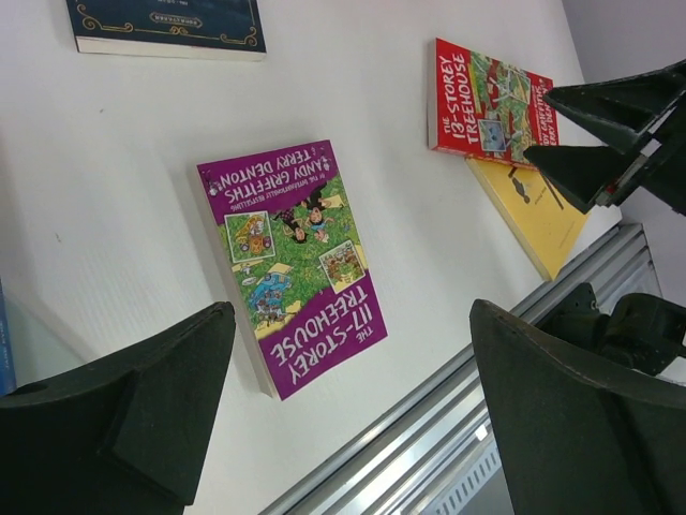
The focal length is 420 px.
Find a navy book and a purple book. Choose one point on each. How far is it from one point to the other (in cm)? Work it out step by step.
Navy book: at (200, 29), depth ≈ 33.6 cm
Purple book: at (280, 206), depth ≈ 35.6 cm
Offset across the image ≈ 15.4 cm
Depth offset = 35.6 − 33.6 = 2.0 cm
Distance = √(offset across the image² + depth offset²) = √(15.4² + 2.0²) = 15.5 cm
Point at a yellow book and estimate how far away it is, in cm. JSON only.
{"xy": [547, 225], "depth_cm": 57.4}
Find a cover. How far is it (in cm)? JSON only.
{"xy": [489, 112], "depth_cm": 50.4}
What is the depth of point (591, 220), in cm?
65.6
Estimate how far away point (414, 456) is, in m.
0.449
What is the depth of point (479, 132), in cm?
49.3
